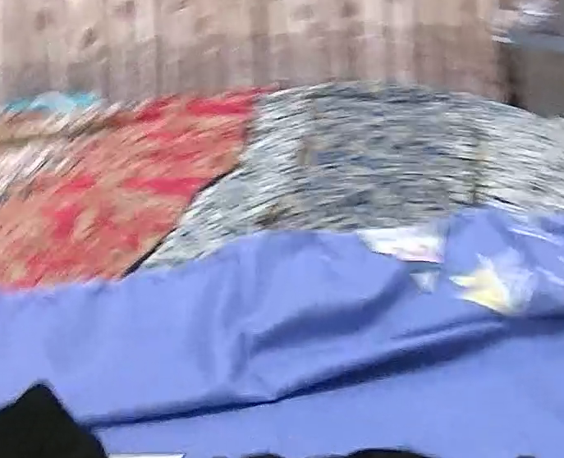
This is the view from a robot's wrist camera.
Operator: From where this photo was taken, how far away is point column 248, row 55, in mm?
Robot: 1238 mm
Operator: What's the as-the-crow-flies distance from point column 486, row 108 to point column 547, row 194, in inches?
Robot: 8.8 in
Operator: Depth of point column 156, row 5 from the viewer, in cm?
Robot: 118.9 cm
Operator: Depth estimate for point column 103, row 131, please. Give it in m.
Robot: 0.762 m
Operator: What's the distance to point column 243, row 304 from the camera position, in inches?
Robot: 17.6 in
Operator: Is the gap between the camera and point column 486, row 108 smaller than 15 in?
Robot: no
